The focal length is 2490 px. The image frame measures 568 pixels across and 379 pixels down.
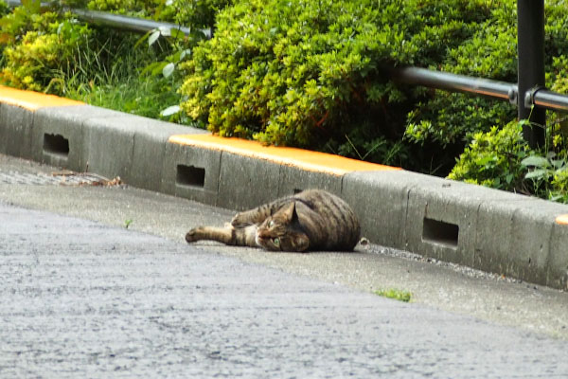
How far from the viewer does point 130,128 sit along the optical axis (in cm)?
1769

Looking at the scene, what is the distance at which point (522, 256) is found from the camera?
12.3m

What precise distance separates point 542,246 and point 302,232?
171cm

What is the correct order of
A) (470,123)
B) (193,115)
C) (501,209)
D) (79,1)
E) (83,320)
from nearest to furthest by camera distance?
(83,320)
(501,209)
(470,123)
(193,115)
(79,1)

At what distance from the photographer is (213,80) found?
17.6 metres

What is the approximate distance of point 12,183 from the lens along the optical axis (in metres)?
16.9

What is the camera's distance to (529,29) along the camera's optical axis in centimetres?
1417

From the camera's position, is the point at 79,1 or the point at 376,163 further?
the point at 79,1

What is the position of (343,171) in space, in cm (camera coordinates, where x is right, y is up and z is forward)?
(35, 10, 1458)

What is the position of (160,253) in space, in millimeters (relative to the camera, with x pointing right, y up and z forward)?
(-620, -321, 12516)

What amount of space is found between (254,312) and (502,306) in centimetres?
136

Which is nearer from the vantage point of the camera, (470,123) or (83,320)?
(83,320)

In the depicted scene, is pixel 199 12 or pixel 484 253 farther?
pixel 199 12

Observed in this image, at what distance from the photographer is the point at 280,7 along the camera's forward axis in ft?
56.5

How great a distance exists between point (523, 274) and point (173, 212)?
11.9 ft

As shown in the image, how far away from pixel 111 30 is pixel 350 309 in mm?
12241

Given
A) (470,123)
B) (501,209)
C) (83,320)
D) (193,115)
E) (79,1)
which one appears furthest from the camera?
(79,1)

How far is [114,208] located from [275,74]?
5.71 feet

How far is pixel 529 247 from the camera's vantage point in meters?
12.2

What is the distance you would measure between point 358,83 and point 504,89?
158cm

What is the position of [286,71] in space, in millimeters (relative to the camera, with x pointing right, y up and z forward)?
(16, 773, 16344)

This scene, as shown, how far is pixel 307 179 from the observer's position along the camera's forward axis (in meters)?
15.0

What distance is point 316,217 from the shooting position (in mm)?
13406
